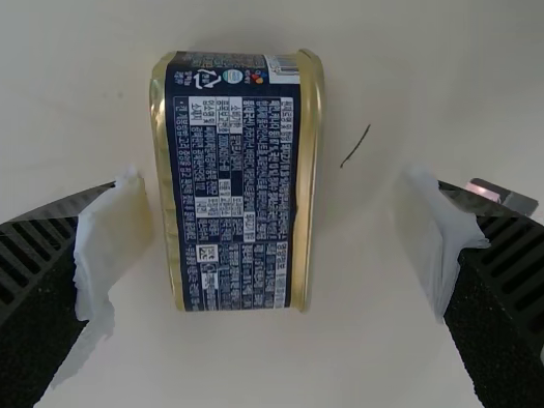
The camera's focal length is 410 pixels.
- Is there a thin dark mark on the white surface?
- Yes, there is.
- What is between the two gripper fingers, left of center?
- A blue and gold can
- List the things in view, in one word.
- Can
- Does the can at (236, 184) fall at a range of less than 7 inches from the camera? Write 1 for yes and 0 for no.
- 1
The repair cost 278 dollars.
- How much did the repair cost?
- The repair cost 278 dollars.
